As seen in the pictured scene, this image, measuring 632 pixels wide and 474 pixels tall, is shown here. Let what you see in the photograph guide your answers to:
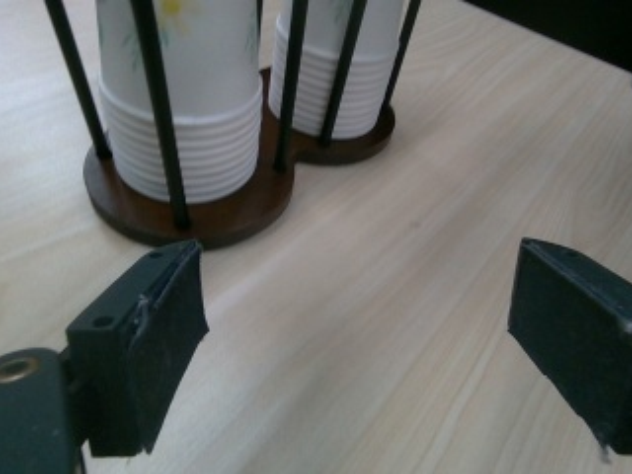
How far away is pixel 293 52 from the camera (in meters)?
0.188

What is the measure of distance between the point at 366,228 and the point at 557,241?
0.119 m

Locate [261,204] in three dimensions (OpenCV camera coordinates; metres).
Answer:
(-0.027, -0.016, 0.217)

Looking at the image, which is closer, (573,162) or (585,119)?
(573,162)

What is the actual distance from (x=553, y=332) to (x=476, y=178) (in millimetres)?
229

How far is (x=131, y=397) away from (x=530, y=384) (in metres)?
0.178

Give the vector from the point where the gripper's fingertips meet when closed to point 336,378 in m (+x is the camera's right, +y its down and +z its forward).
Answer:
(-0.001, 0.050, 0.061)

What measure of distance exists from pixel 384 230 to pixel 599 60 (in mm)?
425

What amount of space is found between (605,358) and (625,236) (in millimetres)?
260

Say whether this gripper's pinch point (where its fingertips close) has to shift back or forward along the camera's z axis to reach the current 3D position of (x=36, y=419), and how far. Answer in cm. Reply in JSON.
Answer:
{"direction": "back", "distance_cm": 6.2}

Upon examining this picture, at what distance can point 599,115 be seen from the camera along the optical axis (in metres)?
0.377

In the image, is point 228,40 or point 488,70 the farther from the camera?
point 488,70

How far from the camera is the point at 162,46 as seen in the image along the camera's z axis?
0.154m

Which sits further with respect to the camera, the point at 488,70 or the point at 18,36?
the point at 488,70

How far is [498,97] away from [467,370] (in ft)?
0.879

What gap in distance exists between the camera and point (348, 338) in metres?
0.187

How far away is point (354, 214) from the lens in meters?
0.240

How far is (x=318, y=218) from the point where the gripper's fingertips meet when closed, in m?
0.121

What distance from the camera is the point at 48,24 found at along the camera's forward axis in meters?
0.323

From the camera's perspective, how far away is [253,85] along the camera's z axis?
19.0 centimetres

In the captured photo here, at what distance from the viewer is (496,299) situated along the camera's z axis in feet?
0.710

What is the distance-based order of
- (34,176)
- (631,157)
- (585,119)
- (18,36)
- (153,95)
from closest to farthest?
(153,95)
(34,176)
(18,36)
(631,157)
(585,119)

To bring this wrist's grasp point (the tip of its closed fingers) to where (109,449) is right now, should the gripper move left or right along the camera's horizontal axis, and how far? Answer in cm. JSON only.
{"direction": "left", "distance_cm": 4.1}

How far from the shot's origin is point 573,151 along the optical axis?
0.328 meters

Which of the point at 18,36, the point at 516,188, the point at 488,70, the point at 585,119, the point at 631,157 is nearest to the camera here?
the point at 516,188

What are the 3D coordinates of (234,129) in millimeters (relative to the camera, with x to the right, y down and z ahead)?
(-37, -48, 191)

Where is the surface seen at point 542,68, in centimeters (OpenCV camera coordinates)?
(22.6, -16.9, 42.6)
